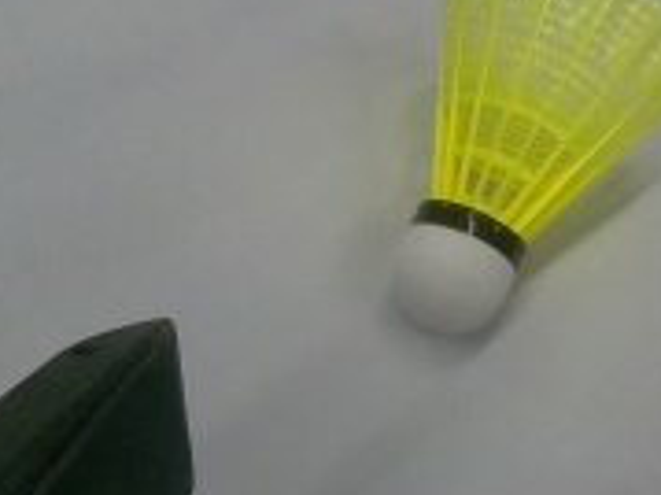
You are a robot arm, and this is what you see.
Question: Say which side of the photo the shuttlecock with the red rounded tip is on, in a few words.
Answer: The right, but its tip is white.

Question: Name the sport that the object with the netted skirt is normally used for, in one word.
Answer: Badminton

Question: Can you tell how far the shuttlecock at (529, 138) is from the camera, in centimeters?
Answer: ~17.0 cm

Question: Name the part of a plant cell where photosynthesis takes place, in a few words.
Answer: The chloroplasts

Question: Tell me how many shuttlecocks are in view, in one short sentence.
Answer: There is one shuttlecock.

